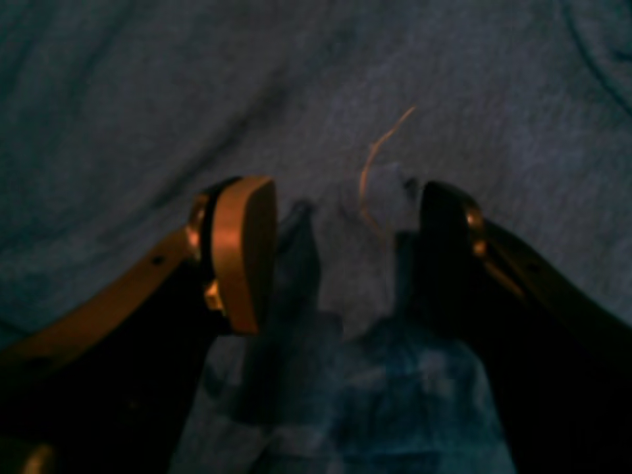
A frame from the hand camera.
How far does the camera sit from the cloth at pixel (x=515, y=131)?
Options: 11.0 cm | 22.9 cm | 47.9 cm | 99.8 cm
11.0 cm
I'd like the distance from the camera to point (x=368, y=363).
Options: 14.1 cm | 39.0 cm | 23.4 cm
14.1 cm
Using depth, how far is the cloth at pixel (x=515, y=131) from point (x=524, y=212)?
Options: 2.6 cm | 4.3 cm | 7.0 cm
2.6 cm
How far from the camera would you say point (x=115, y=199) is?
Options: 11.6 cm | 18.0 cm
18.0 cm
